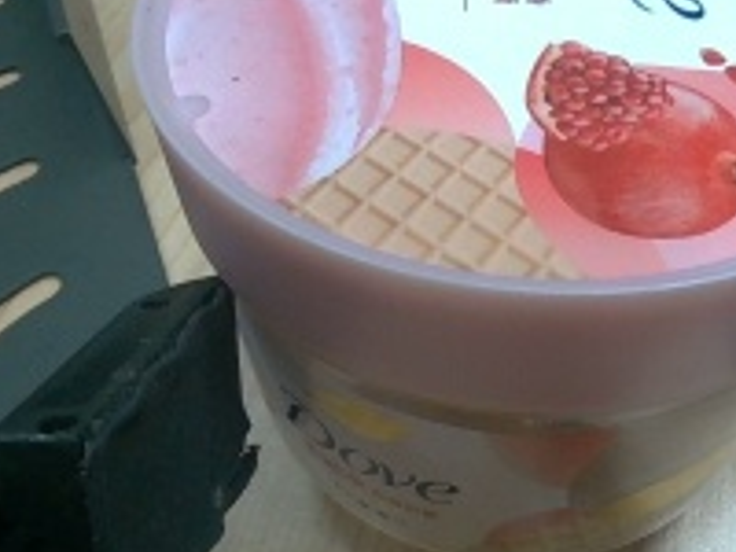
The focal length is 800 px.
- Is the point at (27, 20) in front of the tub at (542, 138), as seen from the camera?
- no
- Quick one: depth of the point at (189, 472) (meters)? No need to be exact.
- 0.08 meters
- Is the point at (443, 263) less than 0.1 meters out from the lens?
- yes
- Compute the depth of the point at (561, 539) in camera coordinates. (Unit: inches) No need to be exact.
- 4 inches
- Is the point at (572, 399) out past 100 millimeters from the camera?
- no
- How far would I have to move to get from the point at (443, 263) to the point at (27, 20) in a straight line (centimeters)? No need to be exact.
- 23 centimeters
